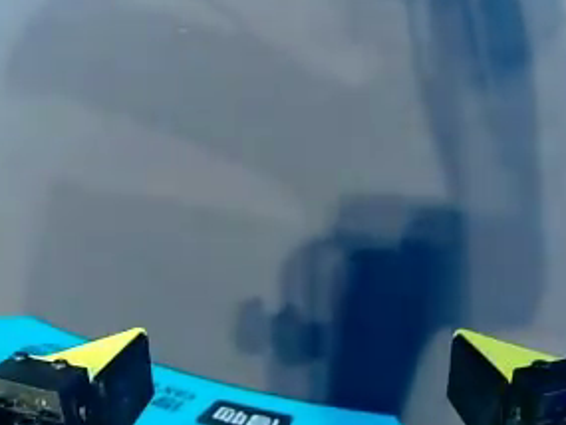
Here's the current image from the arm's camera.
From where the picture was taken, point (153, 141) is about thirty-seven centimetres away.
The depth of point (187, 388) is thirty centimetres.
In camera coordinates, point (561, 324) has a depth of thirty centimetres.
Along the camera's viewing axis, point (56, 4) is forty-three centimetres out.
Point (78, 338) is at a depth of thirty-five centimetres.
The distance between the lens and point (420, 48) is thirty-five centimetres.
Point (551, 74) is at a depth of thirty-three centimetres.
